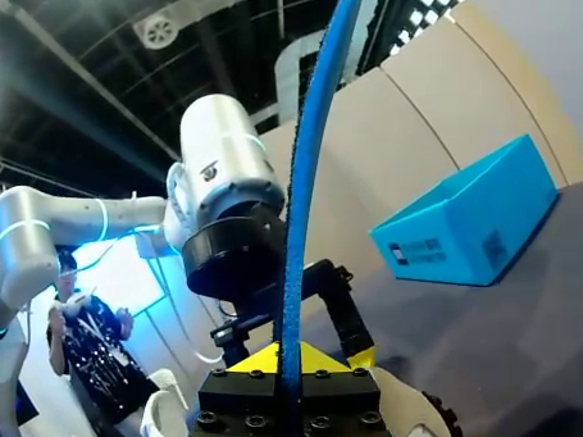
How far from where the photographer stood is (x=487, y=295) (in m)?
0.288

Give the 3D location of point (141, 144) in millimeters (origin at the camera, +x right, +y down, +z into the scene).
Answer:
(-3168, -1653, 4969)

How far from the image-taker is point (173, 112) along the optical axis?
15.973ft

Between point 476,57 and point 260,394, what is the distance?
7.778ft

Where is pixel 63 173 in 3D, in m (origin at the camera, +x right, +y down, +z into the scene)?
(-4.455, -1.022, 3.843)

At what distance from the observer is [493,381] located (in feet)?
0.504

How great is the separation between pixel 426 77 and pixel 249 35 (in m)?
3.804

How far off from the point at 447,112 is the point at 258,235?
214.0 cm

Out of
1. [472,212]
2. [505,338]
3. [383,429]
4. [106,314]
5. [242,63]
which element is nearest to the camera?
[383,429]

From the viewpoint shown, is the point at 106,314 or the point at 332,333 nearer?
the point at 332,333

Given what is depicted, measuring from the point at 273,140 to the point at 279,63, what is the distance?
12.912 feet

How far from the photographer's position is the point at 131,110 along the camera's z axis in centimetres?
422.6

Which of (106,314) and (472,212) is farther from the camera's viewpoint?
(106,314)

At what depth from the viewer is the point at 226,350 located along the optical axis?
21.8 centimetres

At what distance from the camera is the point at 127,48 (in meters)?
3.141

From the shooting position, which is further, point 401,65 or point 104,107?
point 104,107

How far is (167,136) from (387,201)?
5044 mm

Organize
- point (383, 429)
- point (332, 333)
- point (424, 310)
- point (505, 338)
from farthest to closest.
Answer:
point (332, 333)
point (424, 310)
point (505, 338)
point (383, 429)

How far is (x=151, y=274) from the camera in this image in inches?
64.26

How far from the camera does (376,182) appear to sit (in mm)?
1947

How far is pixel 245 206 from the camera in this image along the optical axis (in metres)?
0.246

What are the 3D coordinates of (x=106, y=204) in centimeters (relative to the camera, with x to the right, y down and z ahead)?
(-41.9, -4.2, 51.1)

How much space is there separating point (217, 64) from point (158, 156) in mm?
2411
